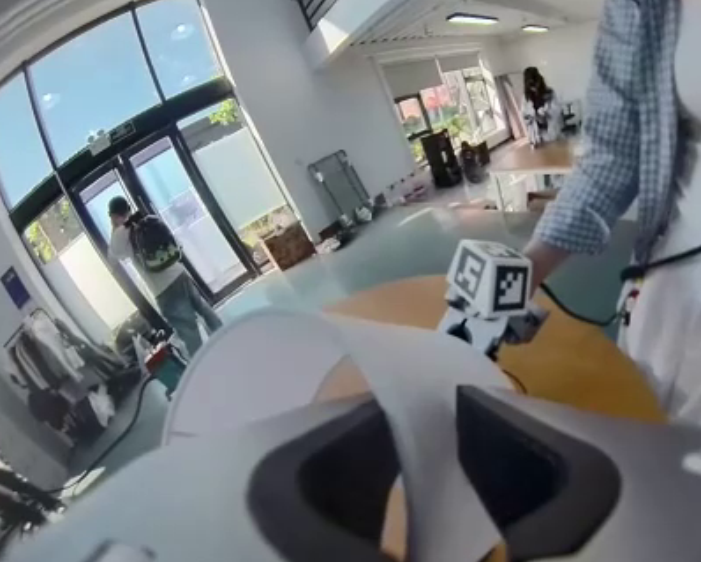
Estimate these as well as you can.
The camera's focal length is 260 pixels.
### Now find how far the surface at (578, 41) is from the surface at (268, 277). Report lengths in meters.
Roughly 6.119 m.

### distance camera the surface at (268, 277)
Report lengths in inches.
Depth: 140.9 in.

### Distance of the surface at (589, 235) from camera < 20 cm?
no

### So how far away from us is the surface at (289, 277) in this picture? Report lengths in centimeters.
Roughly 326.1 cm.

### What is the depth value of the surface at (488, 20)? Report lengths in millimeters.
It's about 2251 mm away.

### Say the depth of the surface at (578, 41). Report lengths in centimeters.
I'd say 222.0 cm.

